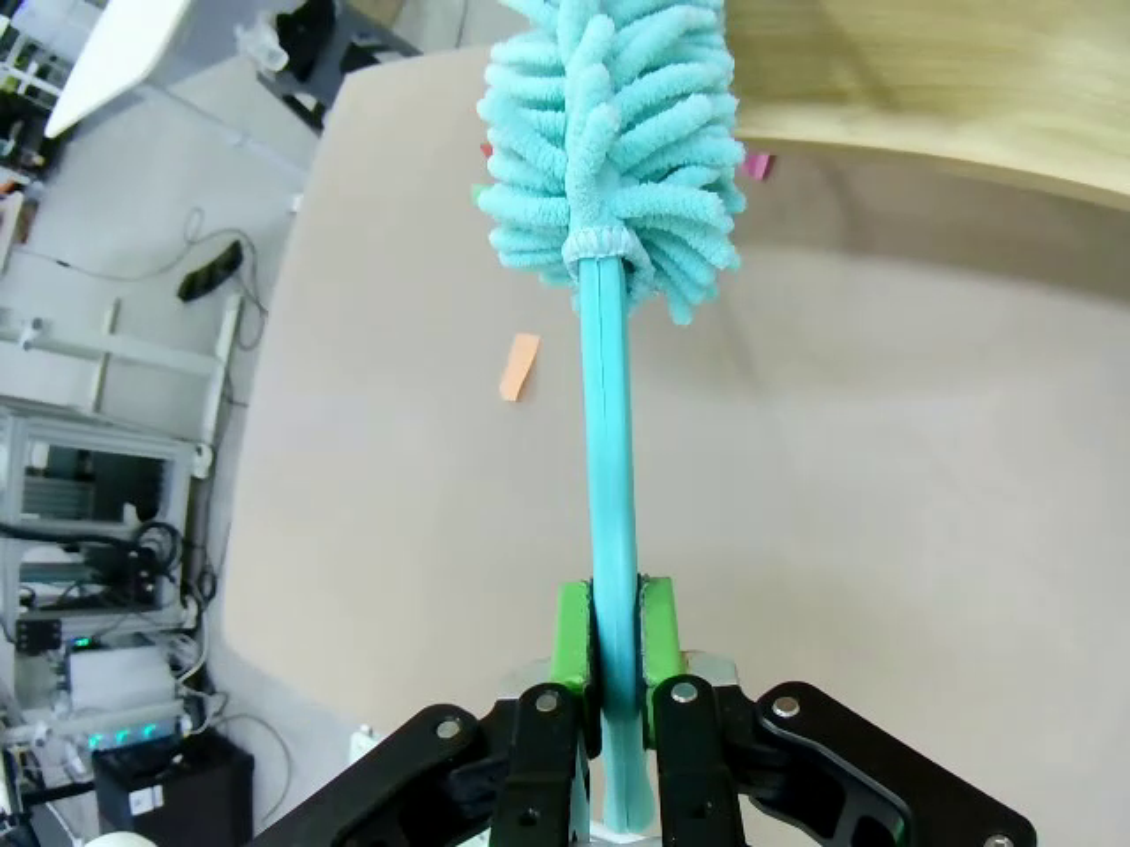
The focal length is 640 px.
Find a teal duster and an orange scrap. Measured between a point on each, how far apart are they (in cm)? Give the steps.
Teal duster: pixel (610, 142), depth ~ 12.4 cm
Orange scrap: pixel (516, 366), depth ~ 45.2 cm
Offset across the image ~ 5.0 cm
Depth offset = 45.2 - 12.4 = 32.8 cm
Straight-line distance = sqrt(offset across the image**2 + depth offset**2) = sqrt(5.0**2 + 32.8**2) = 33.2 cm
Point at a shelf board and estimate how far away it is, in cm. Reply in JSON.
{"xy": [952, 87], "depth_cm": 20.8}
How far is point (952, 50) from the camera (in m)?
0.208
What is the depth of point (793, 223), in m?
0.389
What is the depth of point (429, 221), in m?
0.500
